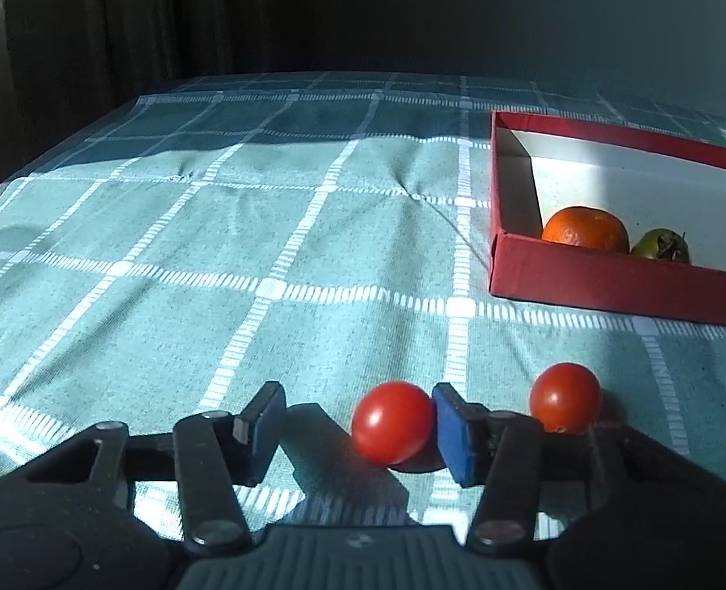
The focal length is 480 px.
Operator: How much is the distance from the point at (653, 430) to the desk near (126, 280)?
Robot: 10.0 inches.
Operator: The point at (475, 331) is how far from the camera?
Robot: 8.0 inches.
